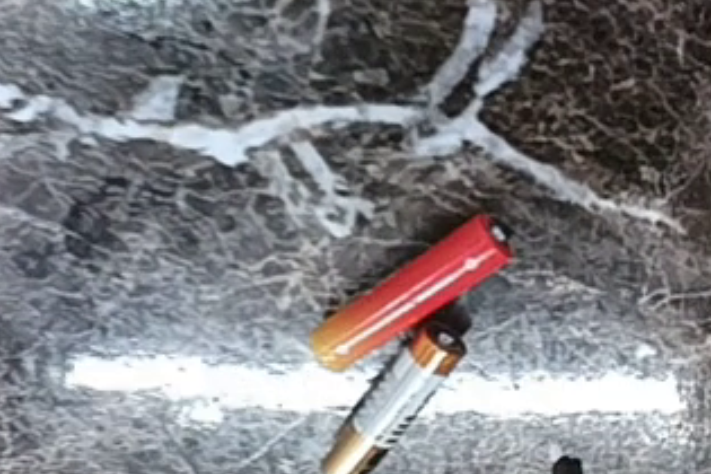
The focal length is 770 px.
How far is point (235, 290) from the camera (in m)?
0.16
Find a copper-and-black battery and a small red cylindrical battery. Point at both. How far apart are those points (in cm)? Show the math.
Copper-and-black battery: at (429, 357), depth ≈ 14.3 cm
Small red cylindrical battery: at (475, 251), depth ≈ 13.5 cm
Difference across the image ≈ 2.3 cm
Depth difference = 14.3 - 13.5 = 0.8 cm
Distance = sqrt(difference across the image^2 + depth difference^2) = sqrt(2.3^2 + 0.8^2) = 2.4 cm
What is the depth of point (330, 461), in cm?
15.4
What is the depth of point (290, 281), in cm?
15.5
